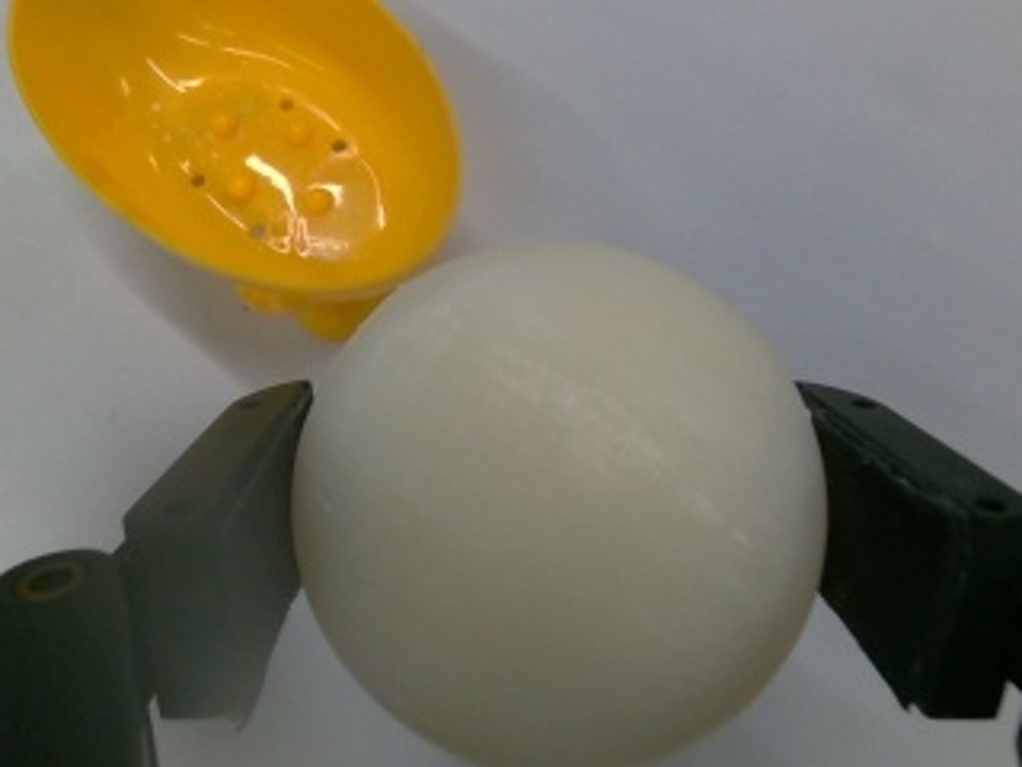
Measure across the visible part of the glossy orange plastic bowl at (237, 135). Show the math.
Real size ≈ 8.8 cm
Edge pixels: (71, 169), (458, 169)
Size in pixels = 458 − 71 = 387 px
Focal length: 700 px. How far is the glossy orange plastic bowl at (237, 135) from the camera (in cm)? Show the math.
Distance = focal length × real size / size in pixels = 700 × 8.8 / 387 = 15.9 cm
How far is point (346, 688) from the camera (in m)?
0.171
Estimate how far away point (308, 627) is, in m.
0.175
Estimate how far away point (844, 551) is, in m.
0.084
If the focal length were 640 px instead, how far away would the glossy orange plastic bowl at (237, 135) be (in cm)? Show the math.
Distance = focal length × real size / size in pixels = 640 × 8.8 / 387 = 14.6 cm
